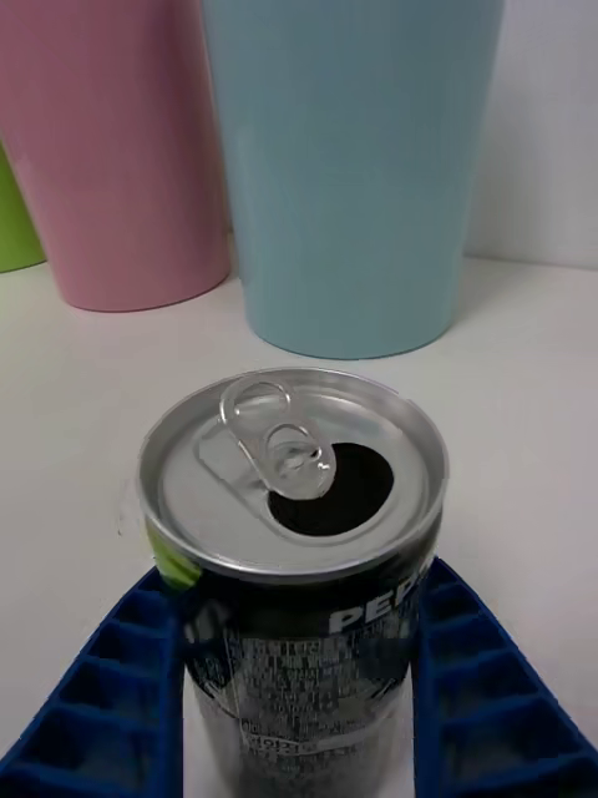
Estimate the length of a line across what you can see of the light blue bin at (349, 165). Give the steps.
Actual size ≈ 13.7 cm
Opposite edges: (227, 179), (471, 179)
Apparent size = 471 - 227 = 244 px
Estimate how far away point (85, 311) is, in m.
0.38
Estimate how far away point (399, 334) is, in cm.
29.8
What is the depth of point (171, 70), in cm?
30.9
